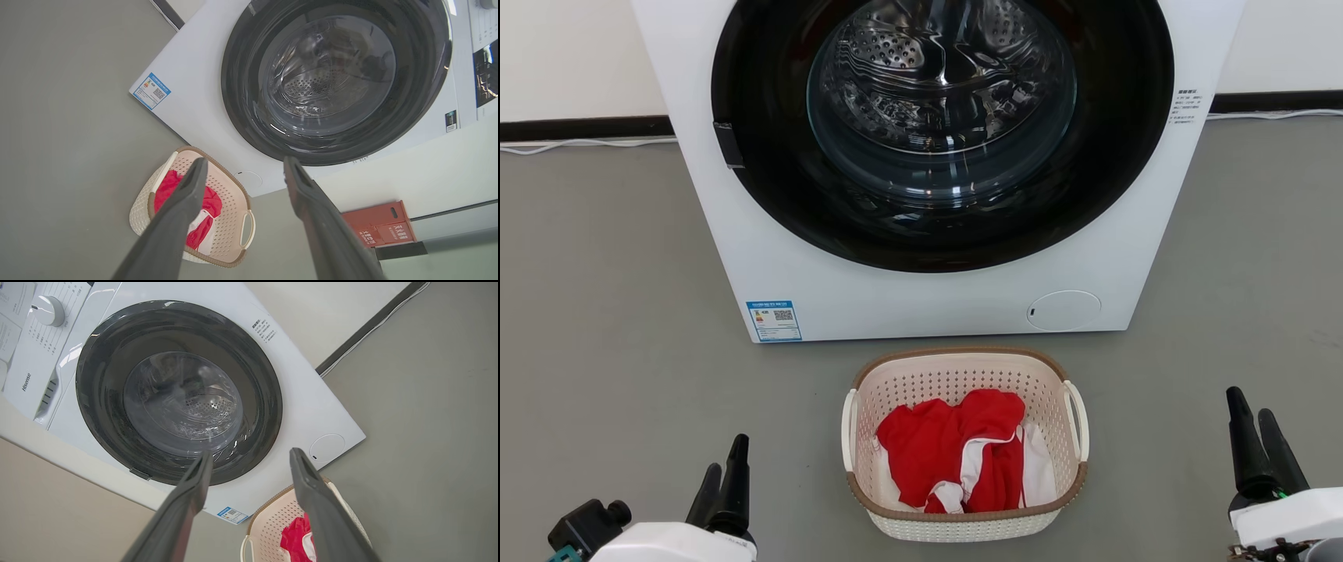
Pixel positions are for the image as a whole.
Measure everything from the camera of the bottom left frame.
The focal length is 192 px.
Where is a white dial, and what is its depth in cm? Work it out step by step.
Location: (49, 310)
Edges: (45, 325), (51, 296)
Size in pixels = sqrt((51 - 45)^2 + (325 - 296)^2) = 30 px
Physical size ≈ 5.6 cm
Distance from the camera = focal length * physical size / size in pixels = 192 * 5.6 / 30 = 35.8 cm
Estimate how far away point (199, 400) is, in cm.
50.9
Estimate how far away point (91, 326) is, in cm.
37.1
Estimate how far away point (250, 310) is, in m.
0.367
